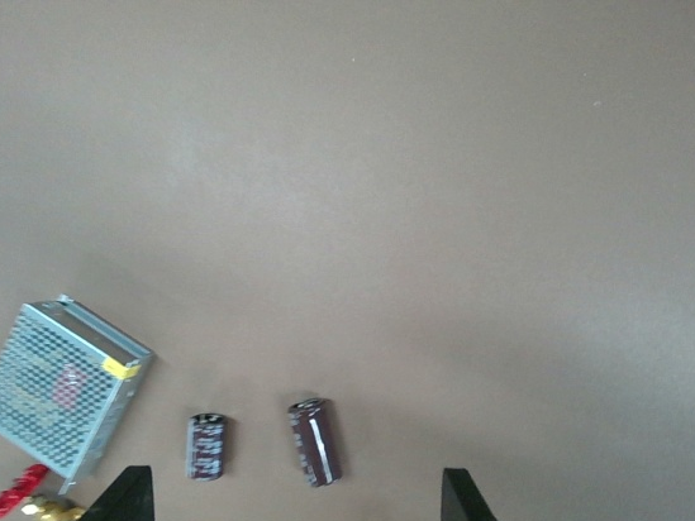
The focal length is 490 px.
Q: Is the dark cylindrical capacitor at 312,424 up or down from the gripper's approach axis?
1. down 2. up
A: 1. down
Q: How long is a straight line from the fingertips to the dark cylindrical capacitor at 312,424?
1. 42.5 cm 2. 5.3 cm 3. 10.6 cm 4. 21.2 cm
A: 4. 21.2 cm
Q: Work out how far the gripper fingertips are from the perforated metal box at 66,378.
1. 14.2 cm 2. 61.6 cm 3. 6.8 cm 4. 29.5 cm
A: 4. 29.5 cm
